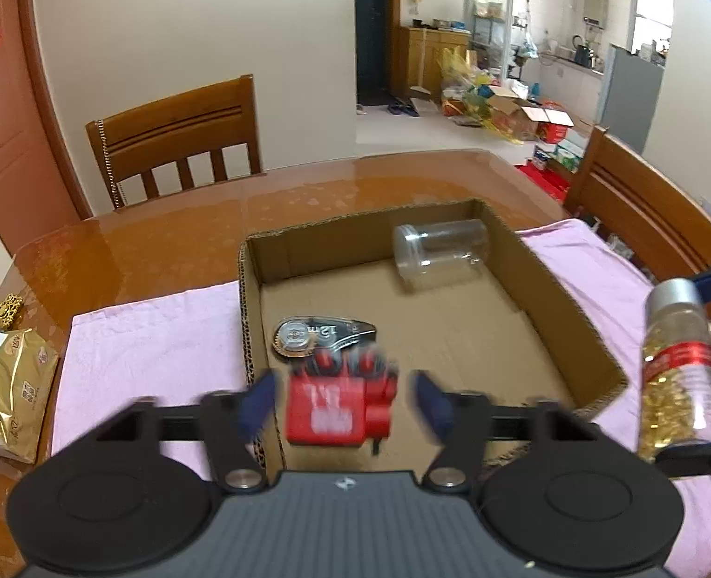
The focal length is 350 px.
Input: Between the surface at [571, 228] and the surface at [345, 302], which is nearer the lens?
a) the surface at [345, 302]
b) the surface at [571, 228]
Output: a) the surface at [345, 302]
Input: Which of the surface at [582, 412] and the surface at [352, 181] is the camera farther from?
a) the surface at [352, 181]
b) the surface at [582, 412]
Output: a) the surface at [352, 181]
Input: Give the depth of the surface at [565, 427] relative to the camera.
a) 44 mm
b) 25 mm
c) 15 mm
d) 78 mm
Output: d) 78 mm
